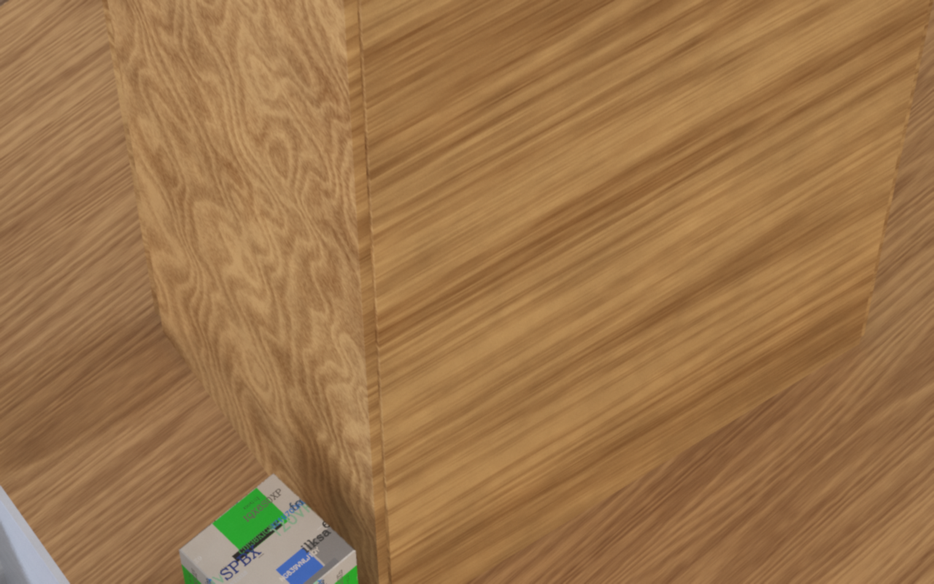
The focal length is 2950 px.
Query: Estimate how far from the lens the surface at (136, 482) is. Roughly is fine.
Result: 1.9 metres
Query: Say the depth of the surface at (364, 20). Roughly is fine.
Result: 1.3 metres
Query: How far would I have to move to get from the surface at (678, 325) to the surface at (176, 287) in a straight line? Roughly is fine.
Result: 0.3 metres
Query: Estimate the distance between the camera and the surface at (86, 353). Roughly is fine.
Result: 1.9 metres
